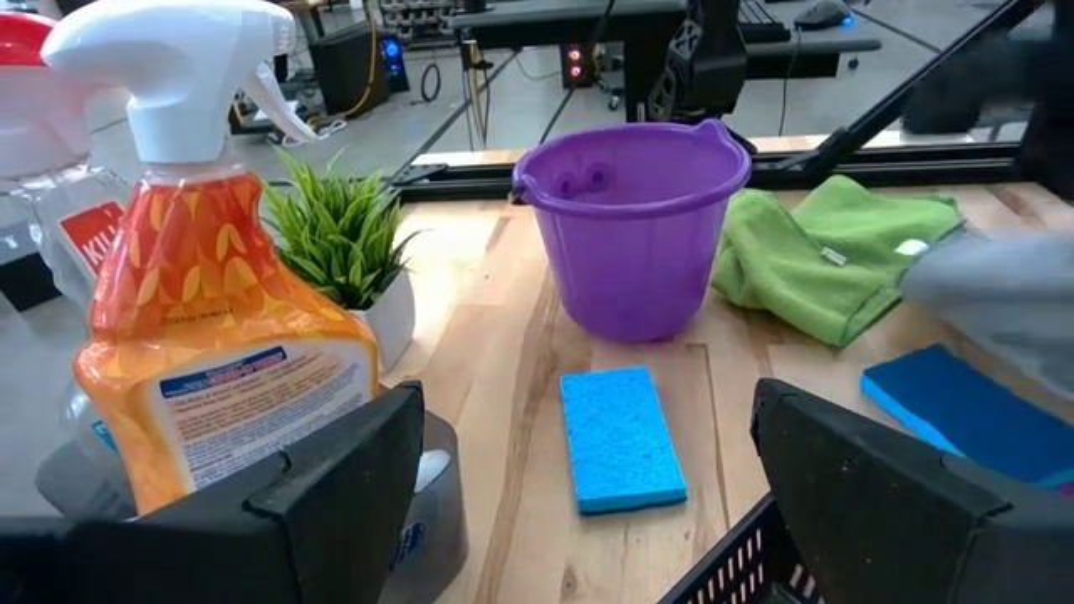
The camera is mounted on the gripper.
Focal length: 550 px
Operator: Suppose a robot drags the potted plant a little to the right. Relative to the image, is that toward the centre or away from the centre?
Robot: Toward the centre.
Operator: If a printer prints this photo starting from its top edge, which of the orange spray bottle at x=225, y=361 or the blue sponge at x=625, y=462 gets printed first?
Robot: The orange spray bottle.
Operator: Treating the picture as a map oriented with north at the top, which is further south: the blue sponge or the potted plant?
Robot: The blue sponge.
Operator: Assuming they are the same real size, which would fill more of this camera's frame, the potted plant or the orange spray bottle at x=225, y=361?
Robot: The orange spray bottle.
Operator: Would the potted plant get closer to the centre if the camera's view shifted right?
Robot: No.
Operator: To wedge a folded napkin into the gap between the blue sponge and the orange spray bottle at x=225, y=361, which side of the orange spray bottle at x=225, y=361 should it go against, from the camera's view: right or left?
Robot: Right.
